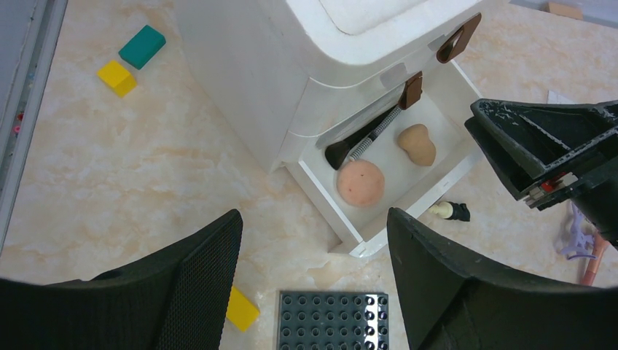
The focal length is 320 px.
Question: If you stood beside the camera facing the same way as the lens, which side is the drawer at column 408, row 182 on, left or right?
Answer: right

Question: Is the drawer at column 408, row 182 farther from the left or right edge of the photo?
Answer: left

Question: If the green brick at column 146, row 43 were moved to the opposite side of the gripper, would it then be to the left of the gripper from the camera's view?
Answer: no

